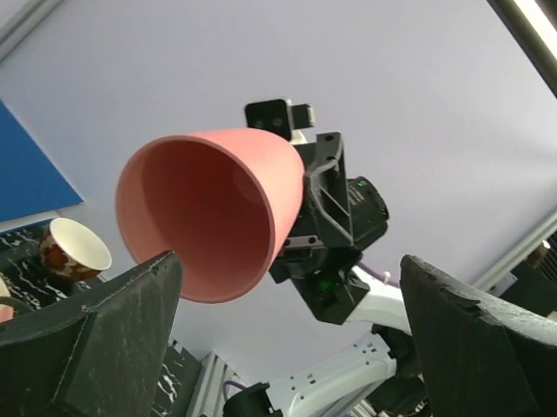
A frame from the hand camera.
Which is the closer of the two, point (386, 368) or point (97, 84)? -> point (386, 368)
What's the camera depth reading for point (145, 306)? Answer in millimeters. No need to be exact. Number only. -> 113
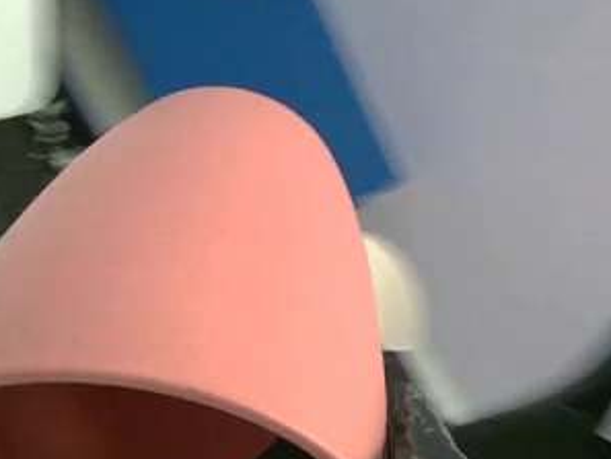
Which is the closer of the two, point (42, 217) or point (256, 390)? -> point (256, 390)
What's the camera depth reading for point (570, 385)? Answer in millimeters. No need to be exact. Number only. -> 320
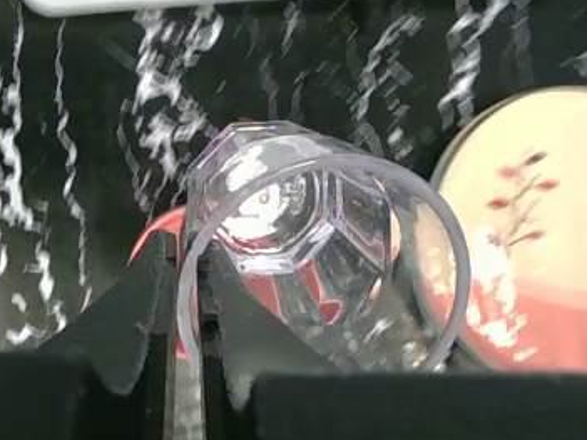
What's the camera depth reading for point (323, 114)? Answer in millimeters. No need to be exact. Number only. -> 452
